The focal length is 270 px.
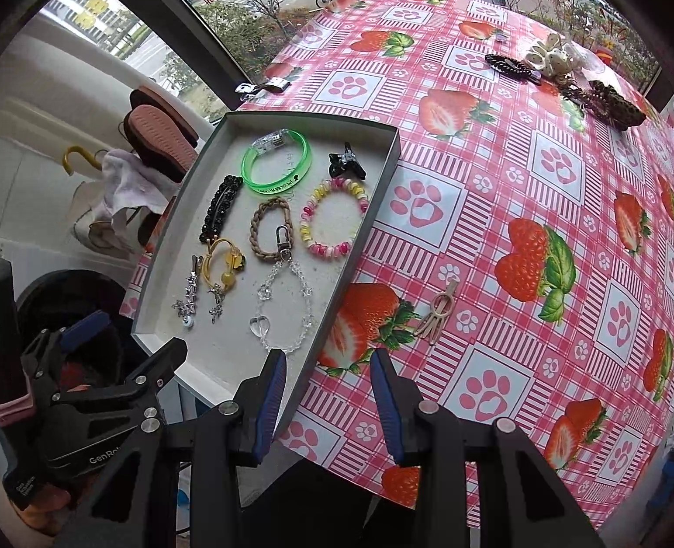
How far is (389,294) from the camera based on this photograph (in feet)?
0.727

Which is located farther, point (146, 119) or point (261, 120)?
point (146, 119)

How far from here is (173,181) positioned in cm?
50.8

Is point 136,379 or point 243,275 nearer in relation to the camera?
point 136,379

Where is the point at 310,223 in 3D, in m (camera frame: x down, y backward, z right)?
(-0.047, -0.245, -0.024)

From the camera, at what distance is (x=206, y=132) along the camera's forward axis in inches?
24.98

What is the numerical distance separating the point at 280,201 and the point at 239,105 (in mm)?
701

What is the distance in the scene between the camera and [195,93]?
6.139 ft

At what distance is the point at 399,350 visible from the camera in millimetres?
213

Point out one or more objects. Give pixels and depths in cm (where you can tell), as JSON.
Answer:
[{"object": "beige clip", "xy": [439, 312], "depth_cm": 20.6}, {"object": "strawberry-print cloth", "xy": [530, 262], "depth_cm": 19.5}, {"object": "black comb clip", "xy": [511, 68]}, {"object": "shallow grey tray", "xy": [229, 367], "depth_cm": 24.1}]

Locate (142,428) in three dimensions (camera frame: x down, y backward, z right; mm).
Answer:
(49, -58, -62)

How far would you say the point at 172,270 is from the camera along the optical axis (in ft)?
0.926

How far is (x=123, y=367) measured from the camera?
2.011ft

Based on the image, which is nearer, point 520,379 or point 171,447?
point 171,447

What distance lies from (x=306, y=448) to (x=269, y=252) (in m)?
0.190

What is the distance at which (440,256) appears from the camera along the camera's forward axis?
217 mm

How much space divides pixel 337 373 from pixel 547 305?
20.1 centimetres

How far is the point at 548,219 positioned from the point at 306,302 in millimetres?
247
